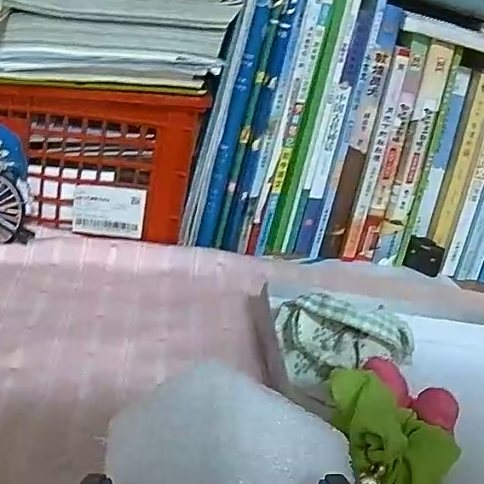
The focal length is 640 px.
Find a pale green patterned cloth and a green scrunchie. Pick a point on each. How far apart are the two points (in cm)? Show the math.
Pale green patterned cloth: at (325, 334), depth ≈ 40.3 cm
Green scrunchie: at (415, 453), depth ≈ 31.3 cm
Difference in the image plane ≈ 7.0 cm
Depth difference = 40.3 − 31.3 = 9.0 cm
Distance = √(difference in the image plane² + depth difference²) = √(7.0² + 9.0²) = 11.4 cm
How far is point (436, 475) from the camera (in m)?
0.310
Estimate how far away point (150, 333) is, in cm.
42.5
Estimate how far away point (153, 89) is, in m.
0.448
